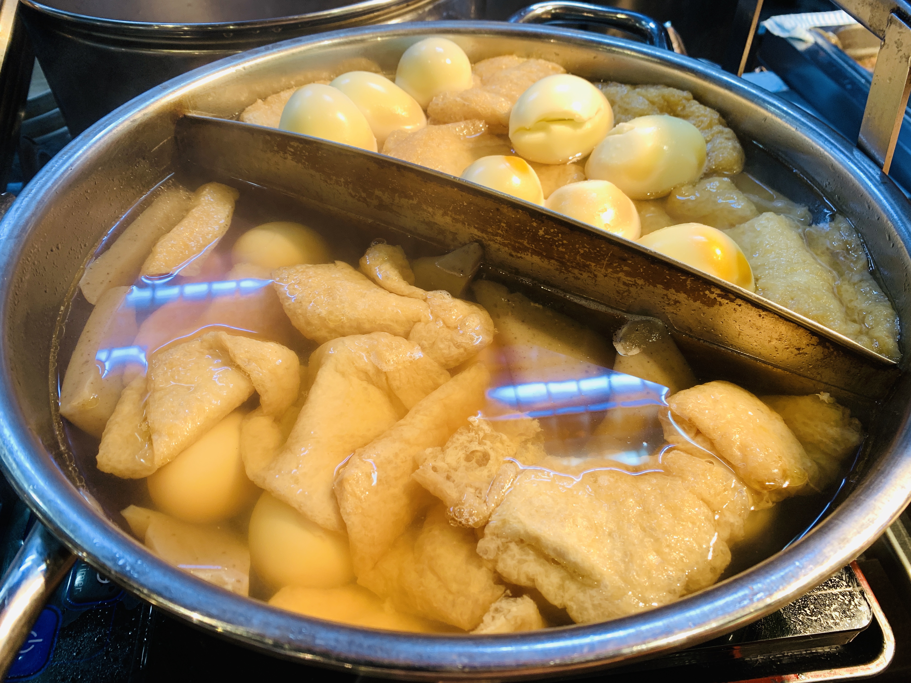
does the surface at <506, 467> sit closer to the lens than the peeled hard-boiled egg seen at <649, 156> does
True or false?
true

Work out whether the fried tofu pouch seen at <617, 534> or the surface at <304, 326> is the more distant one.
the surface at <304, 326>

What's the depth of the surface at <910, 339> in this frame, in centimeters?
approx. 25.9 centimeters

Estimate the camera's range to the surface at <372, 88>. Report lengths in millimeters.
approx. 350 millimeters

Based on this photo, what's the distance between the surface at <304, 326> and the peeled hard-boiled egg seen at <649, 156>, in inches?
approx. 6.8 inches

